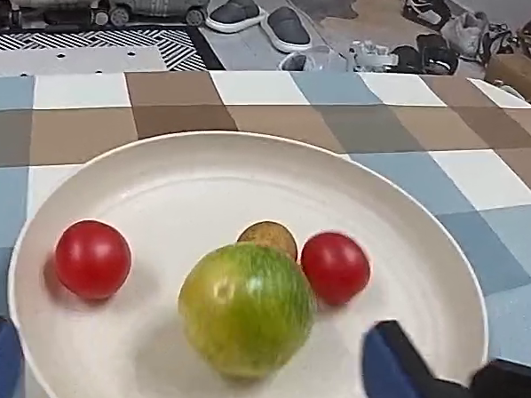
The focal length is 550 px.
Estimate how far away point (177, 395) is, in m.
0.22
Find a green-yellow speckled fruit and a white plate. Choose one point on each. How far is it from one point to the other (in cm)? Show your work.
Green-yellow speckled fruit: at (247, 301), depth ≈ 19.6 cm
White plate: at (118, 365), depth ≈ 22.5 cm
Gap in the image plane ≈ 6.3 cm
Depth gap = 22.5 - 19.6 = 2.9 cm
Distance = √(gap in the image plane² + depth gap²) = √(6.3² + 2.9²) = 6.9 cm
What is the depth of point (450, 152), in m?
0.41
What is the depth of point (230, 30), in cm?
198.5
